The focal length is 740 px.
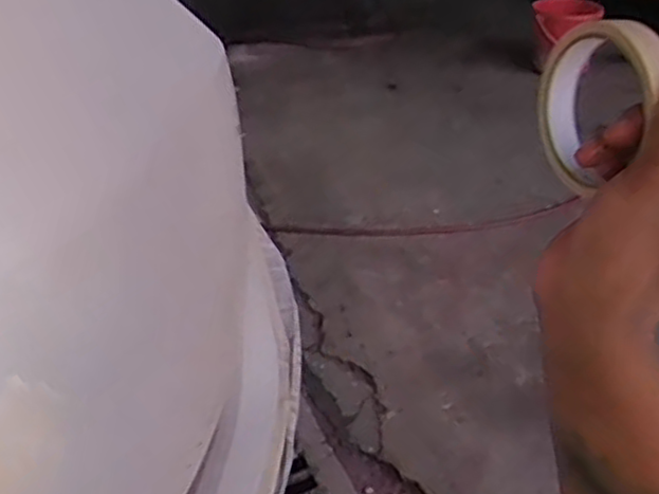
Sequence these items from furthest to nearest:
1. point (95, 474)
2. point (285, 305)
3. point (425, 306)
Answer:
point (425, 306)
point (285, 305)
point (95, 474)

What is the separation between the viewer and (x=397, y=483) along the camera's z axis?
1180mm

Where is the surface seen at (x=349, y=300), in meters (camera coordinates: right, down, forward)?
(0.042, 0.112, 1.537)

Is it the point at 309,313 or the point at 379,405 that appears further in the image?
the point at 309,313

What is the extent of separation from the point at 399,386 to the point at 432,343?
12.9cm

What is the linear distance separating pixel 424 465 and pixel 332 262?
546mm

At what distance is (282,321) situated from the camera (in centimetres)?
67.7

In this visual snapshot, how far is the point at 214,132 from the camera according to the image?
51.3 cm

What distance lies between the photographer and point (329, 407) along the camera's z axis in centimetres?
132.0

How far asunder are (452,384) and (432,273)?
0.301 meters

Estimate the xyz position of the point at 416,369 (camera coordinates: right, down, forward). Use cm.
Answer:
(16.3, 23.1, 138.7)

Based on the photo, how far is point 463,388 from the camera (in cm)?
132.2

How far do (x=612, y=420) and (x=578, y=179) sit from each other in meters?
0.134

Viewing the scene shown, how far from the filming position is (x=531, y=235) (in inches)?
63.39

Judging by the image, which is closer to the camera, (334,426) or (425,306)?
(334,426)

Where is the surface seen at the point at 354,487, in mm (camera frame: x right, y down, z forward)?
(41, 381, 1183)

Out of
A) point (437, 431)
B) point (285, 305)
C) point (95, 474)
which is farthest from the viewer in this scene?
point (437, 431)

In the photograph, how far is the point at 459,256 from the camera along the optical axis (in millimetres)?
1618

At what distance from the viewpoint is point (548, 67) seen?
1.361ft

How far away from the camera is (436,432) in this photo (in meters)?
1.252

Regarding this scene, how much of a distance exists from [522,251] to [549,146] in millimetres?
1196

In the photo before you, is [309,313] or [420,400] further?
[309,313]

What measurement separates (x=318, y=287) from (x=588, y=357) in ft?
4.024
